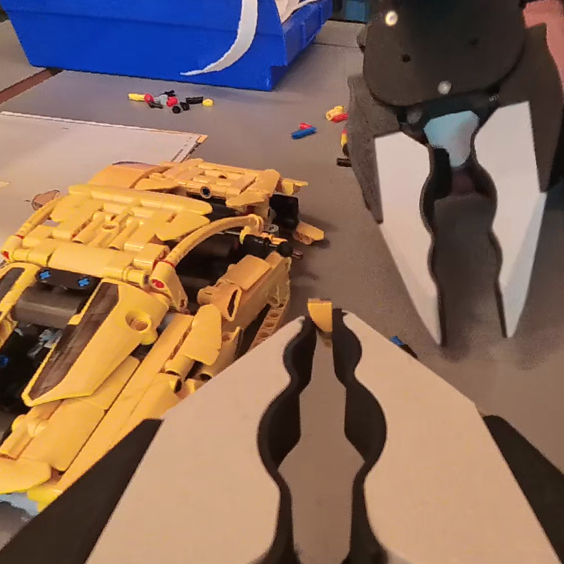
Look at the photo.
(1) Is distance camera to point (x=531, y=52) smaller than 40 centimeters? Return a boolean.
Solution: True
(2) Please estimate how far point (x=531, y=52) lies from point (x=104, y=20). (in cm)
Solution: 44.8
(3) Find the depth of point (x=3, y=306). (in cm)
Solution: 19.9
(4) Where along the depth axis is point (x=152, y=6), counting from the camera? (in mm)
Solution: 538
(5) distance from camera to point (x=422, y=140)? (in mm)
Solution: 264
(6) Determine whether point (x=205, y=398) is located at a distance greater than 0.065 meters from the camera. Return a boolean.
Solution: True
